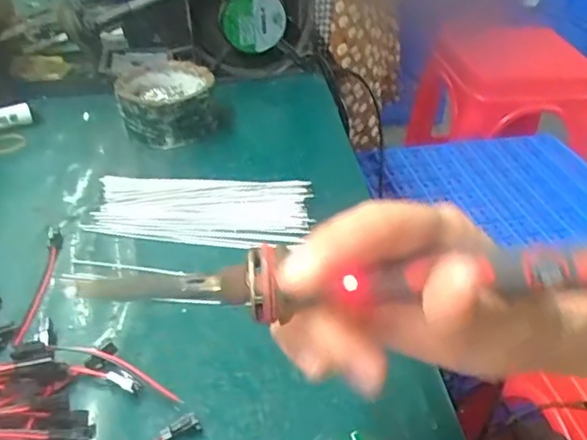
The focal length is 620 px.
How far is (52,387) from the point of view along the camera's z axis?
1.028 ft

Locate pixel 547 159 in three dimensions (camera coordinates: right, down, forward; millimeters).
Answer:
(492, -116, 1189)

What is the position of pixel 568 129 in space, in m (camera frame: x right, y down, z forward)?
(0.574, -0.190, 1.286)

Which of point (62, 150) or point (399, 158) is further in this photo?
point (399, 158)

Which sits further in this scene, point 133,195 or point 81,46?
point 81,46

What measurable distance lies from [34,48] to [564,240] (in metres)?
0.840

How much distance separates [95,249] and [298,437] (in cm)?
19.5

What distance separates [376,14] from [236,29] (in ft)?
2.034

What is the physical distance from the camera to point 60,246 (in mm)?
412

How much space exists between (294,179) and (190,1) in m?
0.235

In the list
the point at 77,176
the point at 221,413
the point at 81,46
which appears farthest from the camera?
the point at 81,46

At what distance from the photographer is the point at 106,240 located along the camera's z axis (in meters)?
0.419

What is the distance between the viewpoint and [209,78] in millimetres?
549

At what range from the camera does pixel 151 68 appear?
550mm

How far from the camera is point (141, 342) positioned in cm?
34.7

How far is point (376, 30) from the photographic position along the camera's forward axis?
1.149 m

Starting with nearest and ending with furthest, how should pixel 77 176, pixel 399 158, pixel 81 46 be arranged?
pixel 77 176
pixel 81 46
pixel 399 158

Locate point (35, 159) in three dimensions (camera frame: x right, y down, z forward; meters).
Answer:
(-0.210, -0.049, 0.500)

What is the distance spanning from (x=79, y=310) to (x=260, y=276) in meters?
0.211

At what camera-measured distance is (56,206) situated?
1.500 ft

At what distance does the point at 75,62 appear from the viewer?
0.604 meters

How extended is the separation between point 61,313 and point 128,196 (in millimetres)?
115

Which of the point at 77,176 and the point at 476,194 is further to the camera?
the point at 476,194
